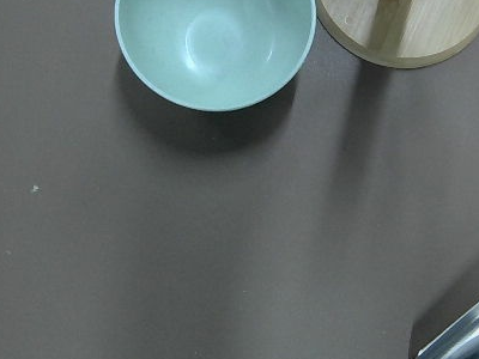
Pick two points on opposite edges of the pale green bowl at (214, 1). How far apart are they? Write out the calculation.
Real span ≈ 13.3 cm
Opposite edges: (115, 15), (315, 15)
Span in pixels = 315 - 115 = 200 px
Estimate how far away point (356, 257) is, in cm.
40.8
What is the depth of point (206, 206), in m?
0.408
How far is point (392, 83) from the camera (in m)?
0.428
